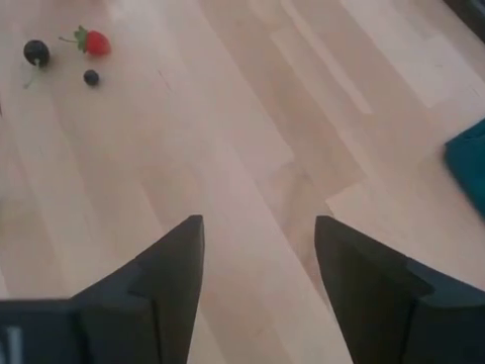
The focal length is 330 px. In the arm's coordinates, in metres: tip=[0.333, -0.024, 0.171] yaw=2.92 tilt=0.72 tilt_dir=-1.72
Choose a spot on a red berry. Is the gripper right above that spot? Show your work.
Red berry: pixel (95, 40)
Going straight down, the gripper lands at: (259, 280)
Gap right in the picture ≈ -0.165 m
Gap up in the picture ≈ 0.237 m
Picture right, in the arm's axes = (cos(yaw), sin(yaw)) = (cos(2.92), sin(2.92)) = (-0.976, 0.220)
Picture up, in the arm's axes = (-sin(yaw), cos(yaw)) = (-0.220, -0.976)
Move = gap right × picture right + gap up × picture up = -0.165 × (-0.976, 0.220) + 0.237 × (-0.220, -0.976) = (0.109, -0.268) m
Target = tip + move = (0.333, -0.024) + (0.109, -0.268) = (0.442, -0.292) m
Distance to move = √(0.109² + (-0.268)²) = 0.289 m
Lined up (within 0.02 m)? 0.289 ≥ 0.02, so no
